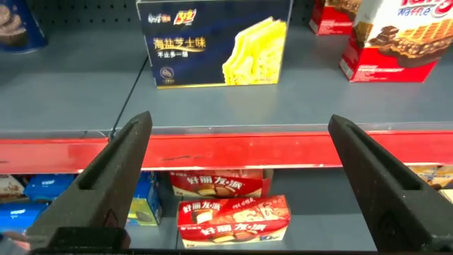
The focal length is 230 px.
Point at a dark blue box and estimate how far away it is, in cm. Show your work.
Location: (216, 46)
Endpoints: (145, 44), (284, 44)
Apparent size = 284 - 145 = 139 px
Actual size ~ 16.6 cm
Distance from the camera = focal length * actual size / apparent size = 230 * 16.6 / 139 = 27.5 cm
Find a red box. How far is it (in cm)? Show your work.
Location: (233, 216)
Endpoints: (177, 225), (290, 216)
Apparent size = sqrt((290 - 177)**2 + (225 - 216)**2) = 113 px
Actual size ~ 24.5 cm
Distance from the camera = focal length * actual size / apparent size = 230 * 24.5 / 113 = 49.9 cm
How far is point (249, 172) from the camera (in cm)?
55.2
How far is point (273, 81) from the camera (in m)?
0.309
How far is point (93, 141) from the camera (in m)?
0.247
